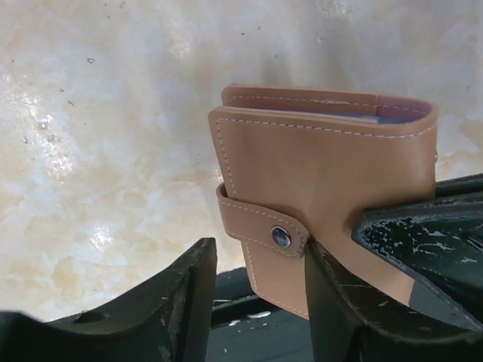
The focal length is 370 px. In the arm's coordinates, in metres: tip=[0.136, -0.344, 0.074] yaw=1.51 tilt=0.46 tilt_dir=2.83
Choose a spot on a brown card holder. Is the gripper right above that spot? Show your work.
Brown card holder: pixel (325, 169)
Spot straight below the gripper: (255, 243)
Error right in the picture ≈ 0.022 m
Error up in the picture ≈ 0.038 m
Picture right, in the arm's axes = (cos(yaw), sin(yaw)) = (cos(1.51), sin(1.51)) = (0.061, 0.998)
Picture up, in the arm's axes = (-sin(yaw), cos(yaw)) = (-0.998, 0.061)
Move = error right × picture right + error up × picture up = 0.022 × (0.061, 0.998) + 0.038 × (-0.998, 0.061) = (-0.037, 0.024) m
Target = tip + move = (0.136, -0.344) + (-0.037, 0.024) = (0.099, -0.320) m
Distance to move = √((-0.037)² + 0.024²) = 0.044 m
Lined up (within 0.02 m)? 0.044 ≥ 0.02, so no
